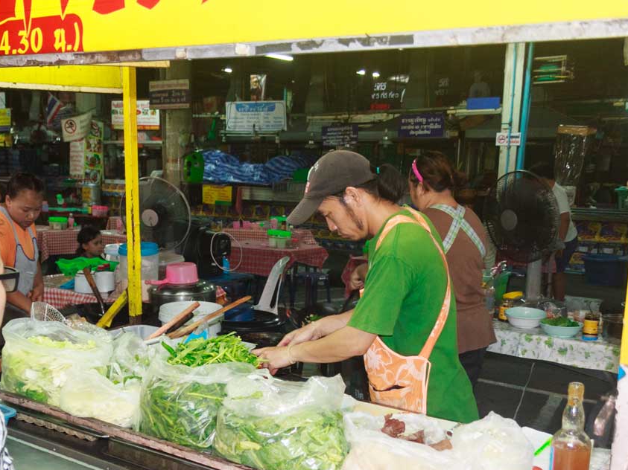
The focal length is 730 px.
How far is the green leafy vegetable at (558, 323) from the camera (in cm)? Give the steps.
Endpoints: (540, 322), (579, 323)
Actual size ≈ 29.5 cm
Size in pixels = √((579 - 540)² + (323 - 322)²) = 39 px
Distance = focal length · actual size / size in pixels = 730 · 29.5 / 39 = 552.2 cm
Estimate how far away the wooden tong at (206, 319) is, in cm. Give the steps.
Endpoints: (170, 338), (251, 297)
Actual size ≈ 42.1 cm
Size in pixels = √((251 - 170)² + (338 - 297)²) = 91 px
Distance = focal length · actual size / size in pixels = 730 · 42.1 / 91 = 337.7 cm
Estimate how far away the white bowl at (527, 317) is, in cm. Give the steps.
Endpoints: (504, 311), (545, 317)
Actual size ≈ 31.4 cm
Size in pixels = √((545 - 504)² + (317 - 311)²) = 41 px
Distance = focal length · actual size / size in pixels = 730 · 31.4 / 41 = 559.1 cm
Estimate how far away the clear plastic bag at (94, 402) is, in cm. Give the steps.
Endpoints: (61, 387), (139, 406)
Actual size ≈ 29.7 cm
Size in pixels = √((139 - 61)² + (406 - 387)²) = 80 px
Distance = focal length · actual size / size in pixels = 730 · 29.7 / 80 = 271.0 cm
